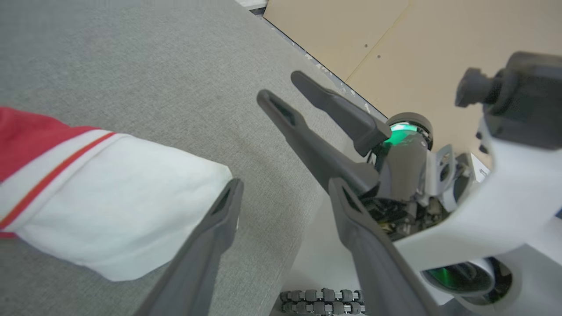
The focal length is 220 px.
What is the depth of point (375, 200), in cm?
11.5
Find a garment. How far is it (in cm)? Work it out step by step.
Location: (108, 194)
Endpoints: (79, 264), (118, 133)
Size in the image = √((118 - 79)² + (264 - 133)²) = 137 px
Physical size ≈ 7.4 cm
Depth = focal length · physical size / size in the image = 220 · 7.4 / 137 = 11.9 cm
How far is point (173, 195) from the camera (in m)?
0.133
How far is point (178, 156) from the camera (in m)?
0.145
